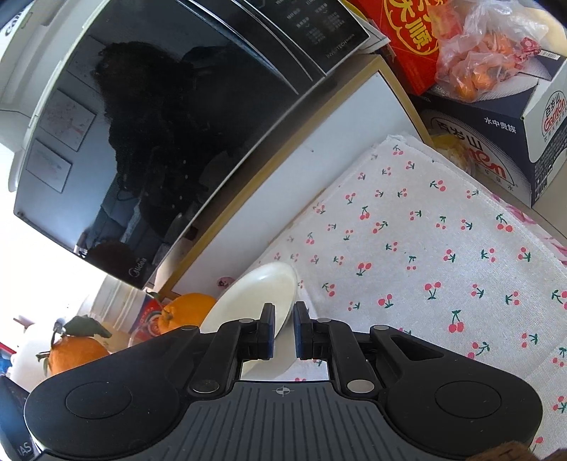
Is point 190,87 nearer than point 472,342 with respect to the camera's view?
No

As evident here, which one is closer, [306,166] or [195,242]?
[306,166]

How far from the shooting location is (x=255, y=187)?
0.340m

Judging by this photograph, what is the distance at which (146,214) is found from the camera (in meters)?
0.280

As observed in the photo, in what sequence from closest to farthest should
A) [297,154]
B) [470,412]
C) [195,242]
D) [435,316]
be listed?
[470,412]
[435,316]
[297,154]
[195,242]

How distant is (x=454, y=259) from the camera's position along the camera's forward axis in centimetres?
17.9

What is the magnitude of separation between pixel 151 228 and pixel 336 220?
22.1cm

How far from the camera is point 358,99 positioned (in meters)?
0.294

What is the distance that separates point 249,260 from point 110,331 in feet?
0.800

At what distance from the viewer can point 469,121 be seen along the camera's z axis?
0.352 metres

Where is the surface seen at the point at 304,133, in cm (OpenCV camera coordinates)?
(2.6, -14.0, 31.0)

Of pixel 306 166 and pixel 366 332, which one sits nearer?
pixel 366 332

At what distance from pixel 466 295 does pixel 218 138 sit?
27.1 centimetres

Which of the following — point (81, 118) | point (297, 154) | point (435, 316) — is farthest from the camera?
point (297, 154)

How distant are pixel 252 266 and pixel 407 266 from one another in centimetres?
23.0

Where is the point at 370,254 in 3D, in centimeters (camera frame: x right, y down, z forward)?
(8.4, 0.9, 24.6)

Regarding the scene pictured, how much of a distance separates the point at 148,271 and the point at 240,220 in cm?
14.5

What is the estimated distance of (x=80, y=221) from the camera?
25.5 centimetres

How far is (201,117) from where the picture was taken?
241 millimetres

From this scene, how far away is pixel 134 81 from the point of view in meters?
0.199

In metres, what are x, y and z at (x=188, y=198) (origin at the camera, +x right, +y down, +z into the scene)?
(-0.108, -0.053, 0.283)

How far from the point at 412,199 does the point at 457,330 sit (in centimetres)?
13.4

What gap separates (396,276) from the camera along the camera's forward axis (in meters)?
0.215
